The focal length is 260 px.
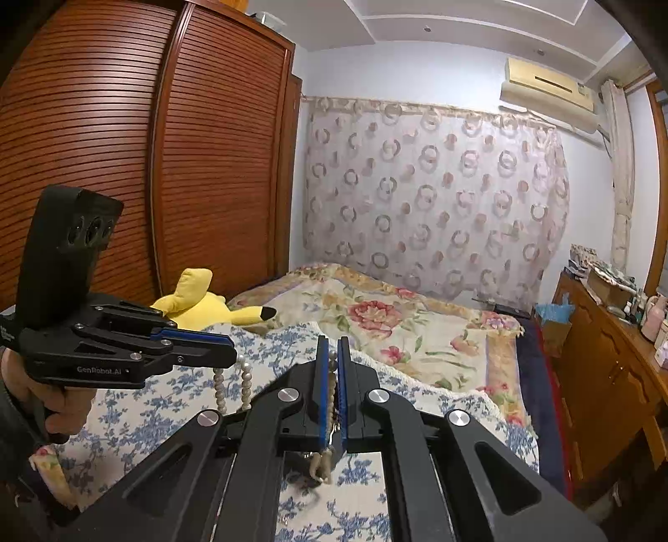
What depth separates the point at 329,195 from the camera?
2.20 m

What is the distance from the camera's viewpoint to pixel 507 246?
65.42 inches

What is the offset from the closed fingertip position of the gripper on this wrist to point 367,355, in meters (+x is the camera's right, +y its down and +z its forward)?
(0.124, 0.230, 0.773)

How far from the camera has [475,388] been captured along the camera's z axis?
2.437 feet

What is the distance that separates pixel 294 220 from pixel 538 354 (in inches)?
86.05

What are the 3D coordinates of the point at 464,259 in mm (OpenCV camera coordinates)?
(1052, -175, 1870)

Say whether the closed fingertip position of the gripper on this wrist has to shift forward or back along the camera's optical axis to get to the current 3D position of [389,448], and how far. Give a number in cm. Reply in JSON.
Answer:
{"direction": "back", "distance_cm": 6.9}

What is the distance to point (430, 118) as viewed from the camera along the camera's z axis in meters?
1.63

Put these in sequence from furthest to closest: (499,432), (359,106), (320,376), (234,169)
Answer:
(359,106)
(234,169)
(499,432)
(320,376)

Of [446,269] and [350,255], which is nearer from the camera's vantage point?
[446,269]

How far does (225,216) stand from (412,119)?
1.63 metres

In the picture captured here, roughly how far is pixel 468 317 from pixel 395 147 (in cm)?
143.2

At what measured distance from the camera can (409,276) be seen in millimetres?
2123

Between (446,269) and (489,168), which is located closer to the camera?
(489,168)

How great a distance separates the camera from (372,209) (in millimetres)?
2084

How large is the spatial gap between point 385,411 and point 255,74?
139.0 centimetres

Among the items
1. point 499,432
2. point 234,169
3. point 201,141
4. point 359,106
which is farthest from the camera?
point 359,106

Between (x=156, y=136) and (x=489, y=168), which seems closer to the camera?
(x=156, y=136)

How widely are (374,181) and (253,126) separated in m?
1.21

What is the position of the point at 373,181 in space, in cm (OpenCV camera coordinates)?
(33.8, -83.1, 200.4)

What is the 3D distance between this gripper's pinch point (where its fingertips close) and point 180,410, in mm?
337

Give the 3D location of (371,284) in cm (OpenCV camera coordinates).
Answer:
(22.6, 1.8, 149.2)

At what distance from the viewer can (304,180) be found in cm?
225.7

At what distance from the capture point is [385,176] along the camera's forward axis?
1950 millimetres

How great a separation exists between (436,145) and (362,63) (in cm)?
104.3

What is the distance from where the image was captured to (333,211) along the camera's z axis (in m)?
2.24

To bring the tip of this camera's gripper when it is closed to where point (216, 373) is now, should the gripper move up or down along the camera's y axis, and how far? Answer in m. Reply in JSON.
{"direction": "down", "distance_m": 0.029}
